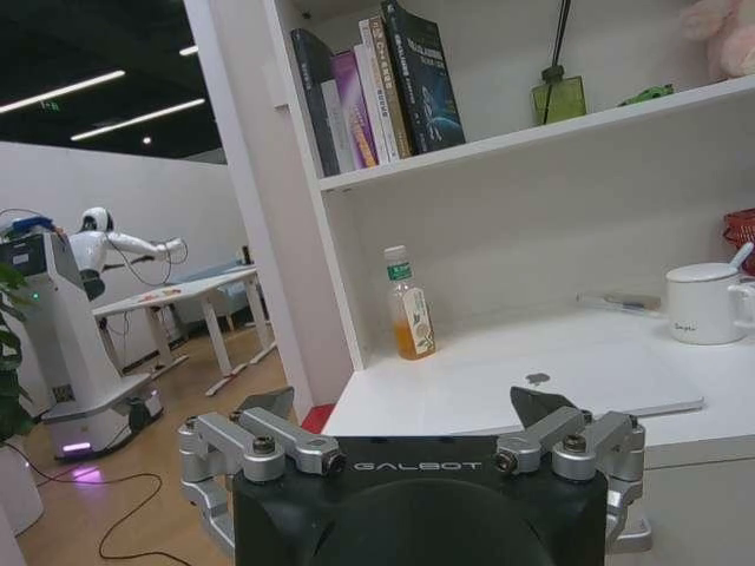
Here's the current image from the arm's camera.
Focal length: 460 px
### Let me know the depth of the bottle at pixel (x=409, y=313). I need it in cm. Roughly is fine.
80 centimeters.

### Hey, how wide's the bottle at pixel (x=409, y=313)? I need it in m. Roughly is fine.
0.06 meters.

